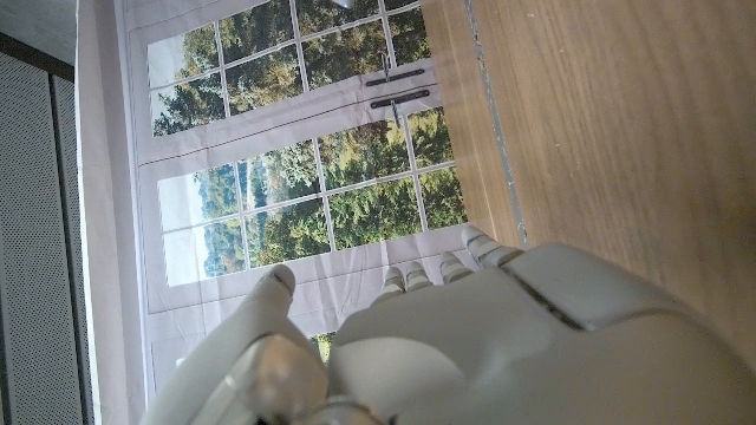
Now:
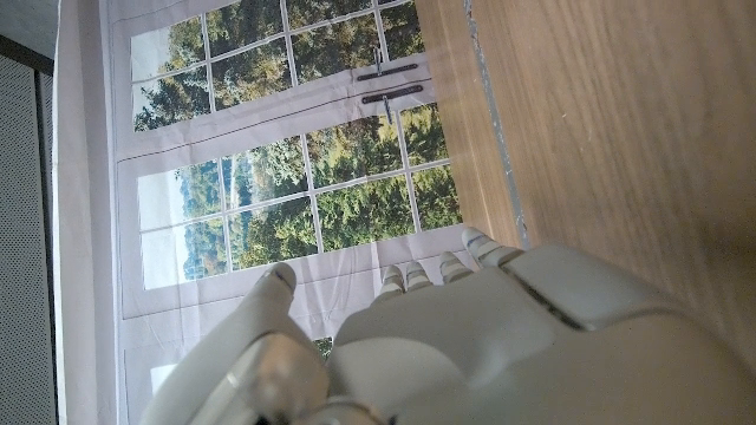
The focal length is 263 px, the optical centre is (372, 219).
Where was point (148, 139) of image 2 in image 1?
[167, 144]
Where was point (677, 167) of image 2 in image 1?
[640, 202]
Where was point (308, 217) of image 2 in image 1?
[321, 218]
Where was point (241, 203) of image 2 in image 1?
[257, 204]
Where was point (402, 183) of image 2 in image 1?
[409, 185]
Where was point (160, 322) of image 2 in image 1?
[183, 317]
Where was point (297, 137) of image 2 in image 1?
[309, 141]
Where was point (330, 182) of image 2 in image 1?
[341, 184]
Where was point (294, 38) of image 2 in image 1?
[305, 45]
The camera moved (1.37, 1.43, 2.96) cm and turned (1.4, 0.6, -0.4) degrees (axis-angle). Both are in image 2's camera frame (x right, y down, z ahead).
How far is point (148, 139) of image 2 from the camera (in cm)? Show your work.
In image 1: (167, 144)
Lens distortion: small
Corrected for the turn = (167, 144) rotated by (-1.4, -0.6, 0.4) degrees = (164, 149)
Disparity in x = 164 - 148 = 16 px
Pixels from centre = 164 - 372 = -208 px
Depth = (focal length × move right - pixels from centre × move ahead) / disparity = (263 × 1.37 - (-208) × 2.96) / 16 = (360.31 - (-615.68)) / 16 = 975.99 / 16 = 61.0 cm
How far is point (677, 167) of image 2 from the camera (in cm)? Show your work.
In image 1: (640, 202)
Lens distortion: small
Corrected for the turn = (640, 202) rotated by (-1.4, -0.6, 0.4) degrees = (634, 210)
Disparity in x = 634 - 677 = -43 px
Pixels from centre = 634 - 372 = 262 px
Depth = (focal length × move right - pixels from centre × move ahead) / disparity = (263 × 1.37 - 262 × 2.96) / (-43) = (360.31 - 775.52) / (-43) = -415.21 / (-43) = 9.7 cm
